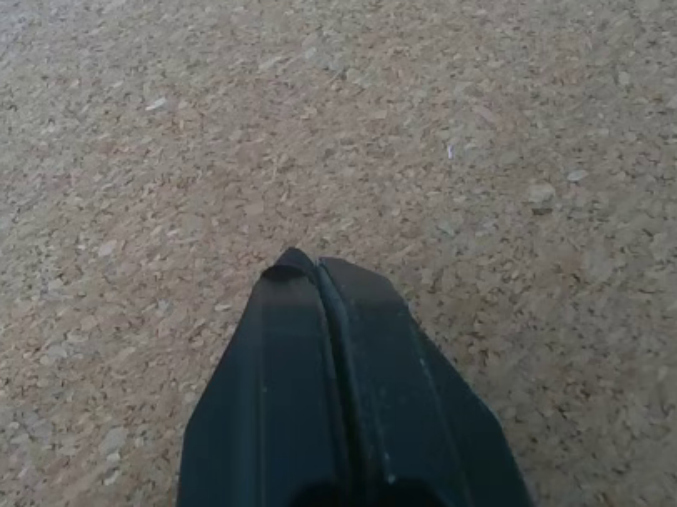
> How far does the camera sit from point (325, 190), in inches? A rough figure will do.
Point (325, 190) appears at a camera distance of 5 inches.
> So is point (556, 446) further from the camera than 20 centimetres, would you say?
No.
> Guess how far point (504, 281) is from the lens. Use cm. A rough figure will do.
The distance from the camera to point (504, 281) is 10 centimetres.
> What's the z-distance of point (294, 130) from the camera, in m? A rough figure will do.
In camera coordinates, point (294, 130) has a depth of 0.12 metres.
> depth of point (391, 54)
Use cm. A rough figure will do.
Along the camera's viewing axis, point (391, 54) is 13 centimetres out.
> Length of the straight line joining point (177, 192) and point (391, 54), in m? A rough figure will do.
Point (391, 54) lies at a distance from point (177, 192) of about 0.05 metres.
